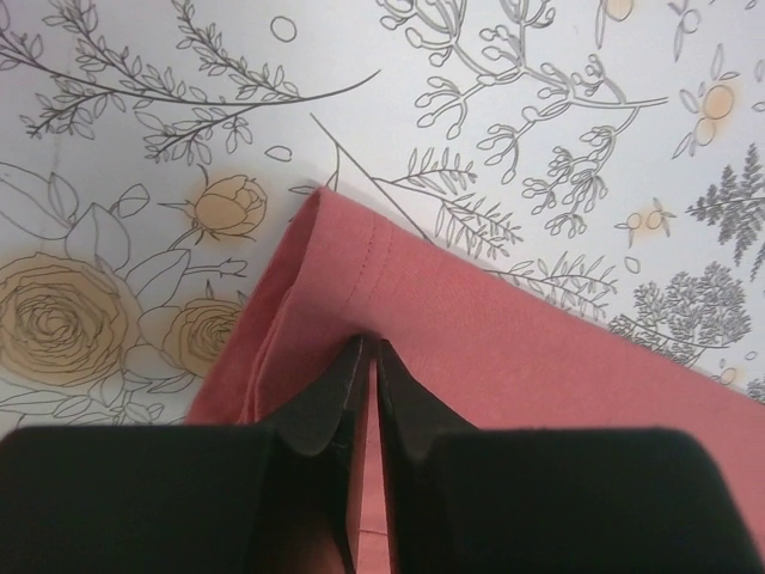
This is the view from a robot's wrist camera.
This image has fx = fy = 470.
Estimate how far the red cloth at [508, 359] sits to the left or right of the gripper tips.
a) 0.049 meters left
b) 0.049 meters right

b

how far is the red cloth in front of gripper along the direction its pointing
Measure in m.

0.006 meters

